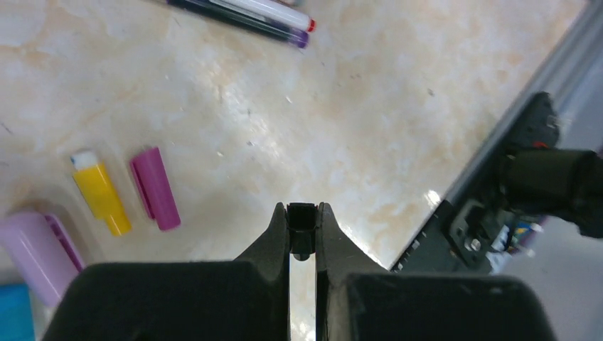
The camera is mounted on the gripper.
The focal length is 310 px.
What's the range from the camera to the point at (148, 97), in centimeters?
15.2cm

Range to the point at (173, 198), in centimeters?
15.7cm

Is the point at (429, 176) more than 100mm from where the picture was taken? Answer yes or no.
yes

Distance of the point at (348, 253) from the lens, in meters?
0.087m

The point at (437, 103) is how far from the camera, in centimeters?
25.7cm

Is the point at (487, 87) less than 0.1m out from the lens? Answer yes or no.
no

